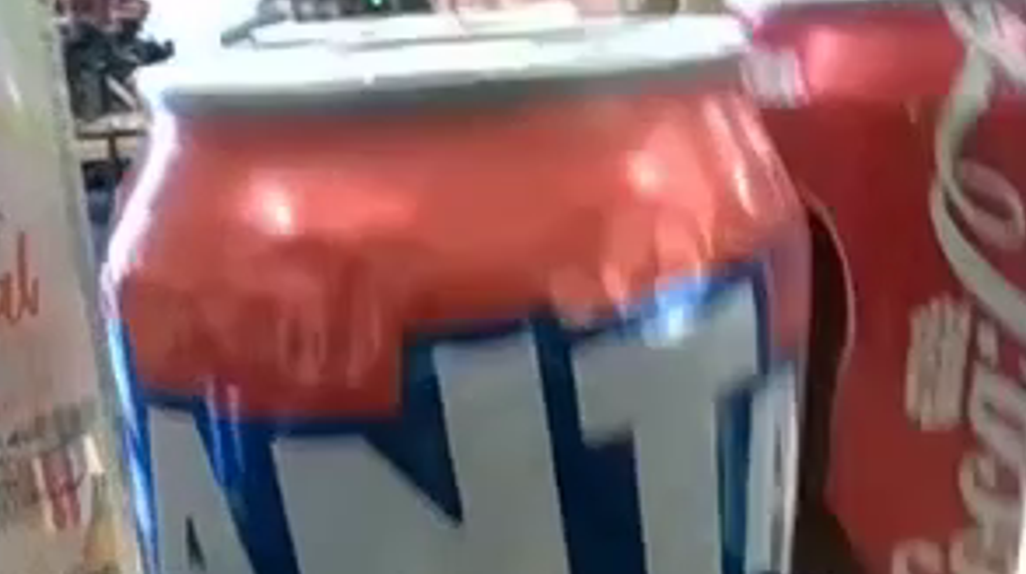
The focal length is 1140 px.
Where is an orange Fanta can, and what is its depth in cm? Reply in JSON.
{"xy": [449, 481], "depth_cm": 8.4}
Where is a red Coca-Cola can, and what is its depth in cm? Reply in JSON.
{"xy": [940, 274], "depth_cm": 18.2}
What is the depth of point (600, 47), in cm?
8.6
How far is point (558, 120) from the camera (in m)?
0.081
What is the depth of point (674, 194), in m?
0.084
